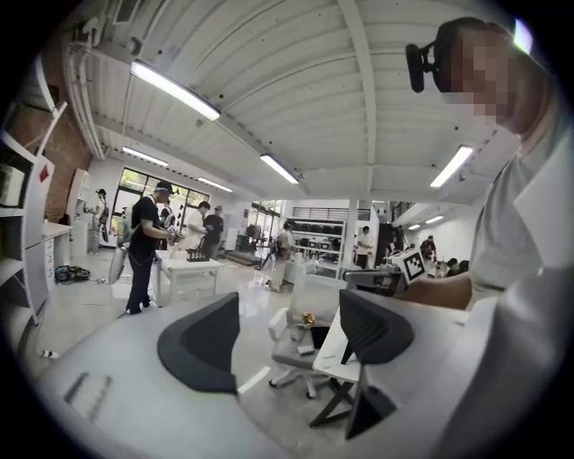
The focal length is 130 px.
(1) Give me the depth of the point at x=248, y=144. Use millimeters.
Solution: 2103 millimeters
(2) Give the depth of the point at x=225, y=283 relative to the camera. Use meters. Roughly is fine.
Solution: 2.79 meters
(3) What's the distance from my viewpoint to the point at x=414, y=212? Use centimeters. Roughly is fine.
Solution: 401 centimeters
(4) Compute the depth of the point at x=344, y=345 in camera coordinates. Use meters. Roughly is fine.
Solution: 0.46 meters
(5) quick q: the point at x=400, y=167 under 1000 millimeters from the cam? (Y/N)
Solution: N
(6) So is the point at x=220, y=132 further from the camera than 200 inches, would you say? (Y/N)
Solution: N
